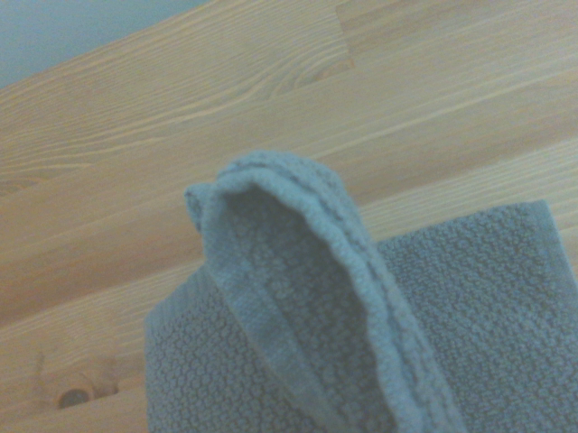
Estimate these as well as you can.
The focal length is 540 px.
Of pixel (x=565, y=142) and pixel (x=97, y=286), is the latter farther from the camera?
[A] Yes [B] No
A
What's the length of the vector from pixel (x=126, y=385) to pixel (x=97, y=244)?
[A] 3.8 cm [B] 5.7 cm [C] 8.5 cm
C
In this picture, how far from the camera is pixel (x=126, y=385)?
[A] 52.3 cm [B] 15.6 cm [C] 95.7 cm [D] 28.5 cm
D
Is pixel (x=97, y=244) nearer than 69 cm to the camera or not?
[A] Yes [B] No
A
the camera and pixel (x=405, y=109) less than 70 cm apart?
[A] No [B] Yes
B
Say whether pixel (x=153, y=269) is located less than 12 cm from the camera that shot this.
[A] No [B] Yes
A
